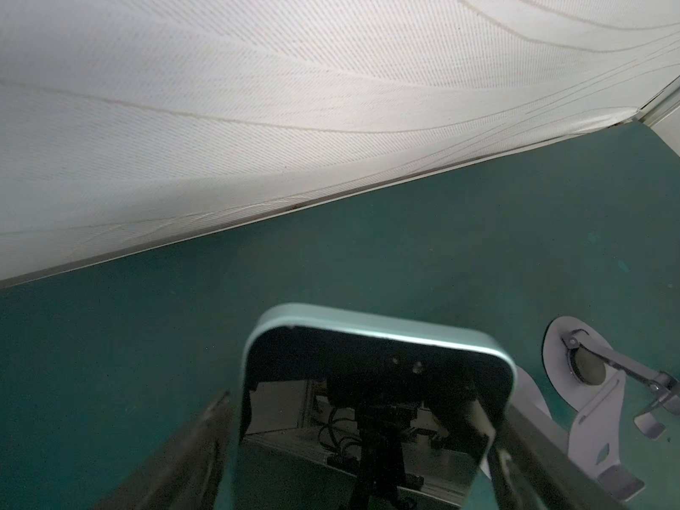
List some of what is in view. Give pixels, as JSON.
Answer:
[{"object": "blue-rimmed phone", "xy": [375, 398]}]

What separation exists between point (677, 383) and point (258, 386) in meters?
0.299

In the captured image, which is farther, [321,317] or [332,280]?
[332,280]

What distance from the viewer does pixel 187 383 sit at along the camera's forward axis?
0.690 ft

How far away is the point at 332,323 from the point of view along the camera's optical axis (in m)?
0.065

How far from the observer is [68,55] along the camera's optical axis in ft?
0.423

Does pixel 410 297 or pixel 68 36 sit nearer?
pixel 68 36

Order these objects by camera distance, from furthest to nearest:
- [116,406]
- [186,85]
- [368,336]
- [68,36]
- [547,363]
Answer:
[547,363] → [116,406] → [186,85] → [68,36] → [368,336]

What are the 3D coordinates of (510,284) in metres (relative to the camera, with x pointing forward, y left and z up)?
(0.287, -0.176, -0.028)

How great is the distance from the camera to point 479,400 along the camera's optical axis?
72 millimetres

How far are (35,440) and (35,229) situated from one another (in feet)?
0.404

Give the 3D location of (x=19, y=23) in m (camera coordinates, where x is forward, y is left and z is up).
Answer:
(0.115, 0.126, 0.085)

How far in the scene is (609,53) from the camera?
29.2cm

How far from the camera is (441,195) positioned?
32.2 cm

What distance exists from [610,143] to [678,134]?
0.626 feet

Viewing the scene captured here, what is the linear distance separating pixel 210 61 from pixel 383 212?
194mm

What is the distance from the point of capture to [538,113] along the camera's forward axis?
0.339m

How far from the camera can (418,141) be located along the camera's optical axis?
11.34 inches
